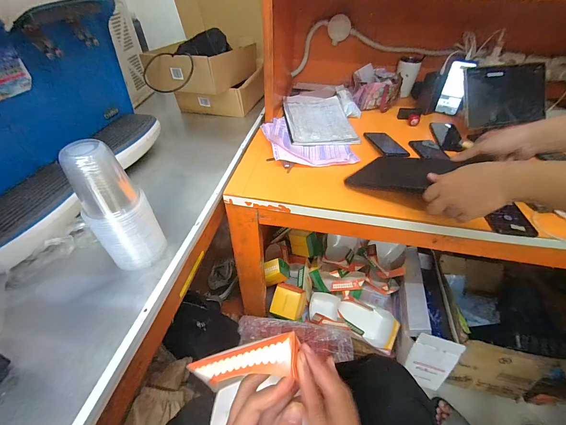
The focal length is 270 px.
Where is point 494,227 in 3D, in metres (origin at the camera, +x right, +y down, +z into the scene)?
(0.434, 0.031, 0.555)

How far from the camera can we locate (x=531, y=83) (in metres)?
0.83

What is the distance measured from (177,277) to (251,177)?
0.981 feet

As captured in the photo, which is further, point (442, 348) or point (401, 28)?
point (401, 28)

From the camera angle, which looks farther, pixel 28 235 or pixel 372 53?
pixel 372 53

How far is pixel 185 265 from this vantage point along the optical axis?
0.51 m

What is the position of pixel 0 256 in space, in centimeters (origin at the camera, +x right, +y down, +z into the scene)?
(-44.6, 7.0, 42.6)

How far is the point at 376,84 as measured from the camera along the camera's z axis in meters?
0.92

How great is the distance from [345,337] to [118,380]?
68.1 cm

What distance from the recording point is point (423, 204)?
0.53 metres

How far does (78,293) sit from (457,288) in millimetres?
1205

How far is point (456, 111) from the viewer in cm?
94.9

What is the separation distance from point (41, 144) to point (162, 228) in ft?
1.06

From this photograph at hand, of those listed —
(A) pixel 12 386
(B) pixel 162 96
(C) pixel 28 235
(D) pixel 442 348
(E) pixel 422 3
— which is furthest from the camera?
(B) pixel 162 96

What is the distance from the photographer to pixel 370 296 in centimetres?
111.5

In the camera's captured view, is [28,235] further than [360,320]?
No

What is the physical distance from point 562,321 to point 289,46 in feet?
4.37

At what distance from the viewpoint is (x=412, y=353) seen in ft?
2.81

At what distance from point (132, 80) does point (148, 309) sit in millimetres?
918

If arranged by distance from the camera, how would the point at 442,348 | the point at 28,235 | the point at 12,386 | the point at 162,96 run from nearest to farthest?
1. the point at 12,386
2. the point at 28,235
3. the point at 442,348
4. the point at 162,96

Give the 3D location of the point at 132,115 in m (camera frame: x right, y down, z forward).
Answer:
(-0.424, -0.274, 0.763)

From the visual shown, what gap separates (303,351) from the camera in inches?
9.56

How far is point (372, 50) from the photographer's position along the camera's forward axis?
1037mm
